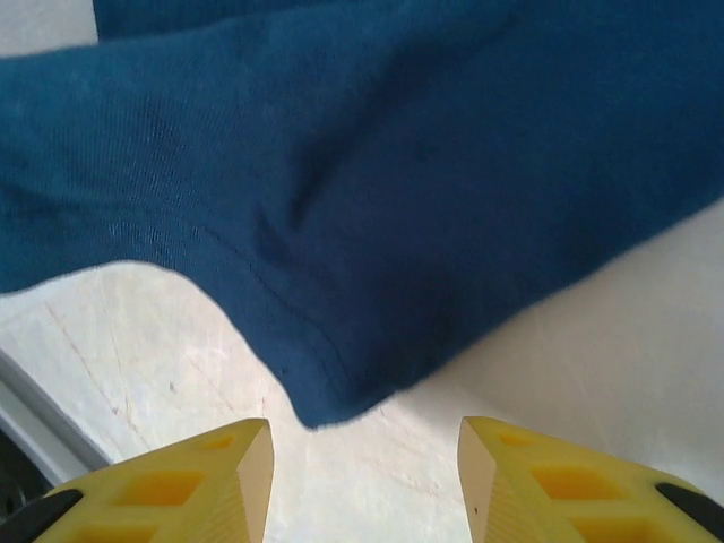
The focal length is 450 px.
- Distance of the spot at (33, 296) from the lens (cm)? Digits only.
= 18.0
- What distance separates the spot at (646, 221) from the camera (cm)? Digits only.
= 7.9
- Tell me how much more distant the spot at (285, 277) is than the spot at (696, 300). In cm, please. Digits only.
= 3.4
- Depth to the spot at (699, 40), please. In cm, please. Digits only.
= 7.4
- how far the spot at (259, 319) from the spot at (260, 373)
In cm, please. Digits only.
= 2.0
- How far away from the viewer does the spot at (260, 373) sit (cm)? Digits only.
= 13.3
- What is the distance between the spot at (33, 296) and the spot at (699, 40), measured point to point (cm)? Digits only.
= 22.3
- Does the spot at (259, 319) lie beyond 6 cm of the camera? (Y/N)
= Y
